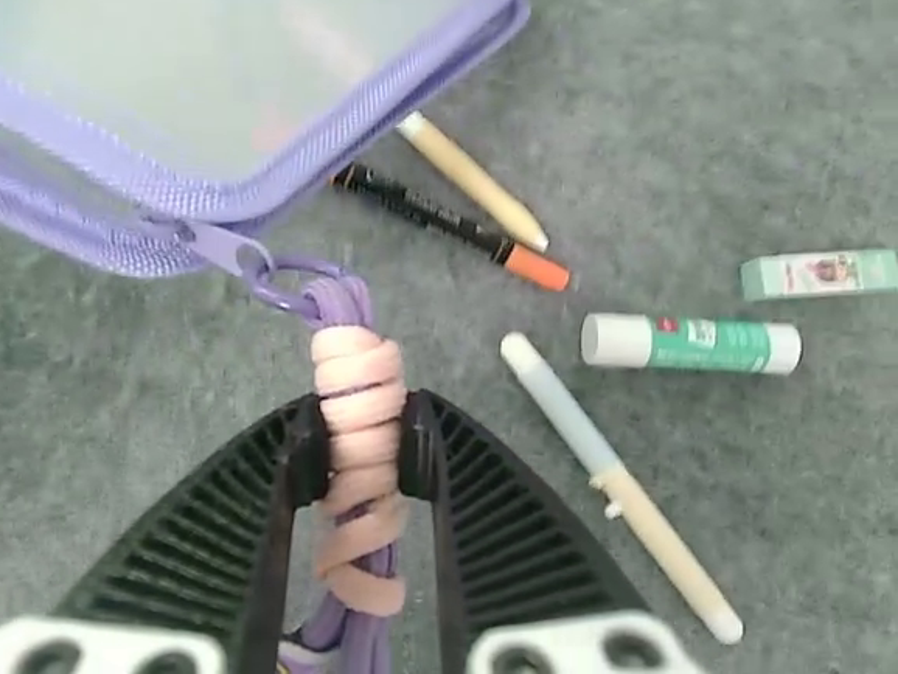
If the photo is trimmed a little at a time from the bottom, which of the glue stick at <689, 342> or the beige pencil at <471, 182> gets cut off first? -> the glue stick
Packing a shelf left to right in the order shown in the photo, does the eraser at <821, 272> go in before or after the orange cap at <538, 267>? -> after
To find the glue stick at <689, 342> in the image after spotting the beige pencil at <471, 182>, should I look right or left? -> right
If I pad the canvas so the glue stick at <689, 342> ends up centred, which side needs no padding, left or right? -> left
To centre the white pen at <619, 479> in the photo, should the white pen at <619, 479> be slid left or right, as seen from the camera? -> left
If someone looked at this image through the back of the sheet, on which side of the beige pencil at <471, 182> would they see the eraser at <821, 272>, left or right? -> left
